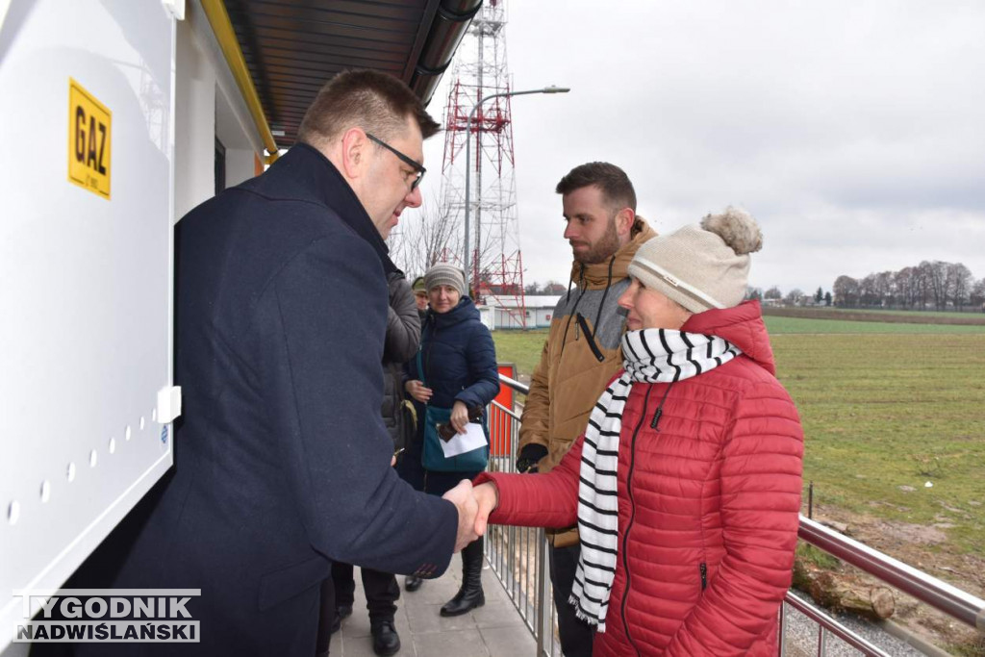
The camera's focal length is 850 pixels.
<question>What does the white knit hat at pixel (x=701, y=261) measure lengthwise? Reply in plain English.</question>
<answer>I'd put the white knit hat at pixel (x=701, y=261) at 0.29 metres.</answer>
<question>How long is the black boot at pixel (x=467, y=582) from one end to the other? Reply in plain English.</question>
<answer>My estimate is 0.31 metres.</answer>
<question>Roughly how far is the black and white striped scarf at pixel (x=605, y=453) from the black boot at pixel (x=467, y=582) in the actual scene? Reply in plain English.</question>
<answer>~1.54 metres</answer>
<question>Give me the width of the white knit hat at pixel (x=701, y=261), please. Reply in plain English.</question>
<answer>0.19 metres</answer>
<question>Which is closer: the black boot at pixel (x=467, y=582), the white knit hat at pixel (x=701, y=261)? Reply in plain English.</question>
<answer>That's the white knit hat.</answer>
